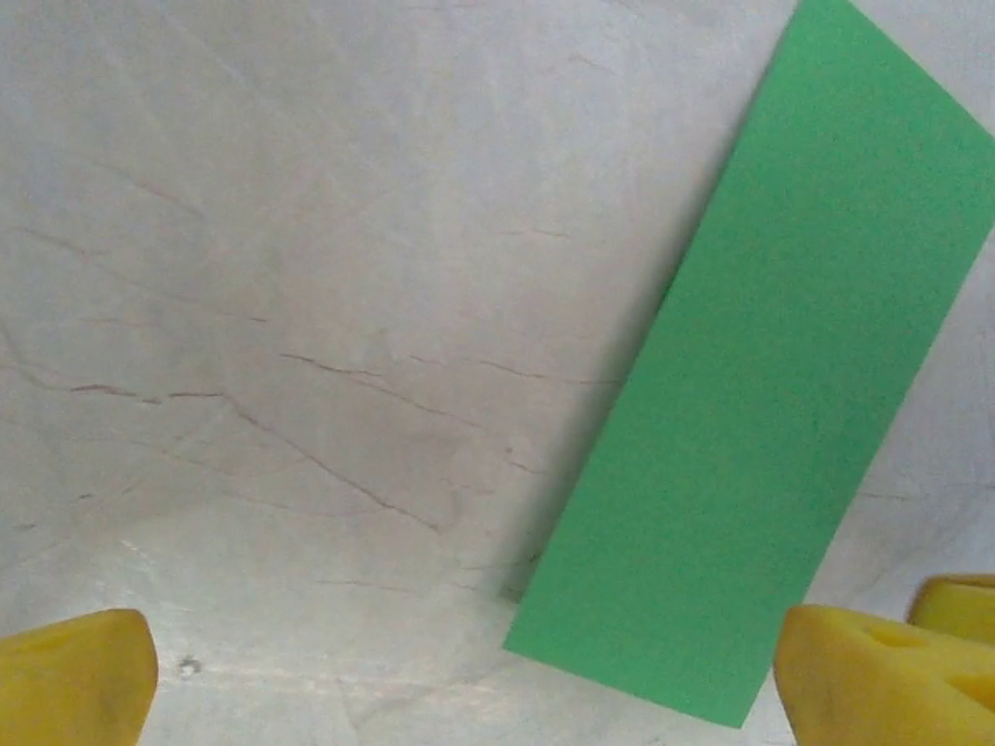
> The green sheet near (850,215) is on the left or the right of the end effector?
right
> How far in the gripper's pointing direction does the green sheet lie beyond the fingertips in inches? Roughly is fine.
5
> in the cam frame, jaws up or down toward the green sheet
up
